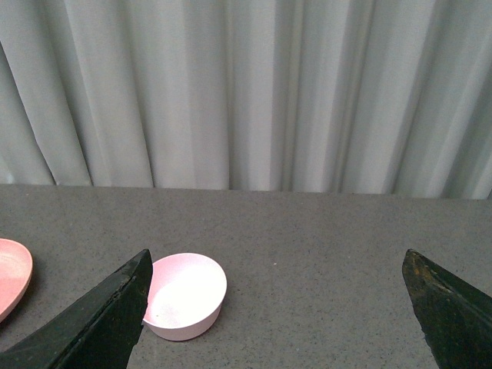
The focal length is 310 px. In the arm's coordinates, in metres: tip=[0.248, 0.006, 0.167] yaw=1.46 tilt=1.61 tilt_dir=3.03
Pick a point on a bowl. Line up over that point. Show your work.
Bowl: at (188, 284)
Where the gripper would land: below the picture
Error right in the picture ≈ -0.102 m
Error up in the picture ≈ 0.263 m
Picture right, in the arm's axes = (cos(yaw), sin(yaw)) = (cos(1.46), sin(1.46)) = (0.111, 0.994)
Picture up, in the arm's axes = (-sin(yaw), cos(yaw)) = (-0.994, 0.111)
Move = error right * picture right + error up * picture up = -0.102 * (0.111, 0.994) + 0.263 * (-0.994, 0.111) = (-0.273, -0.072) m
Target = tip + move = (0.248, 0.006) + (-0.273, -0.072) = (-0.025, -0.066) m
Length of the move = sqrt((-0.273)^2 + (-0.072)^2) = 0.282 m
Lined up before the move (within 0.02 m)? 0.282 >= 0.02, so no
